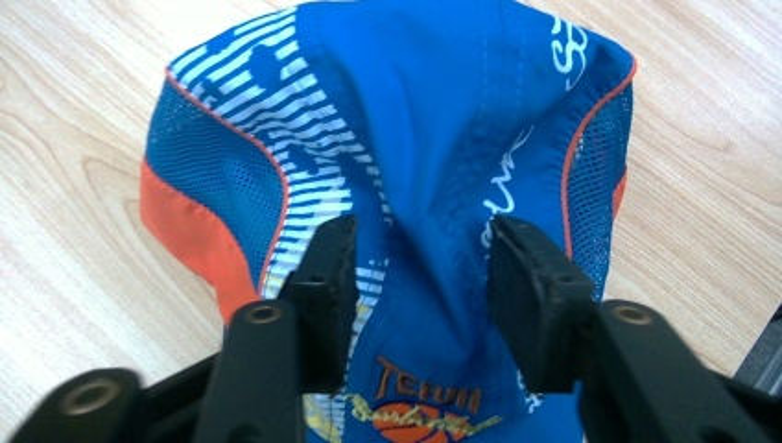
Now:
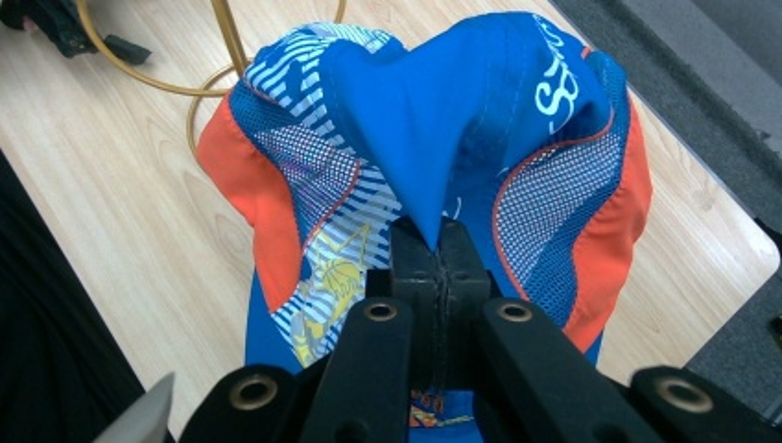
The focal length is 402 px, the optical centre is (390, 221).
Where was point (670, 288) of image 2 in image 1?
out of view
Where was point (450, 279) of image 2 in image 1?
on the gripper
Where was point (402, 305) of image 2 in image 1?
on the gripper
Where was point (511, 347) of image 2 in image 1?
on the gripper
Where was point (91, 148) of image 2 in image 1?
out of view
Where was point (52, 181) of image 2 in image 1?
out of view
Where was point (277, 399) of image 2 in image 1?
on the gripper
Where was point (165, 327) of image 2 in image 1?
out of view
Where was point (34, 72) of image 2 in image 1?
out of view
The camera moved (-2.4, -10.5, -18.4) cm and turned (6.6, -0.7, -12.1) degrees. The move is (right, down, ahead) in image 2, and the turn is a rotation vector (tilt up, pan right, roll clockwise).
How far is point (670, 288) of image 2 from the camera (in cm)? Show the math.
In image 1: out of view, so can't triangulate
Depth by eye ≈ 41.6 cm
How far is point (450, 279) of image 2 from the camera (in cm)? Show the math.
In image 1: it moves with the camera, so can't triangulate
Depth by eye ≈ 8.1 cm
